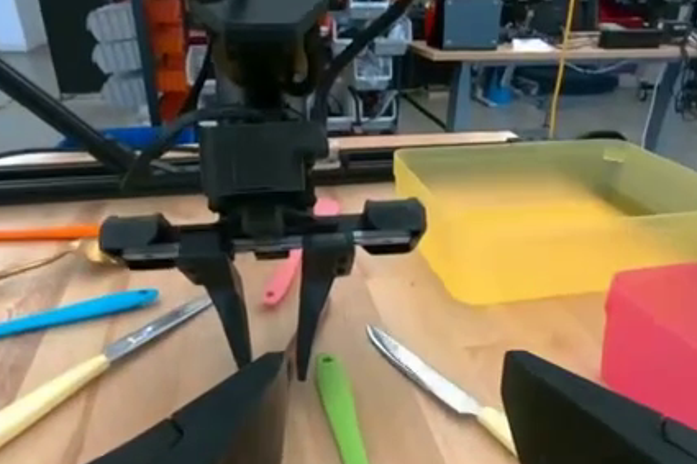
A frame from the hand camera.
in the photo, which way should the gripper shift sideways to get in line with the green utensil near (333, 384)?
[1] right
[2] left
2
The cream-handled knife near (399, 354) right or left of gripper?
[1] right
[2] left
1
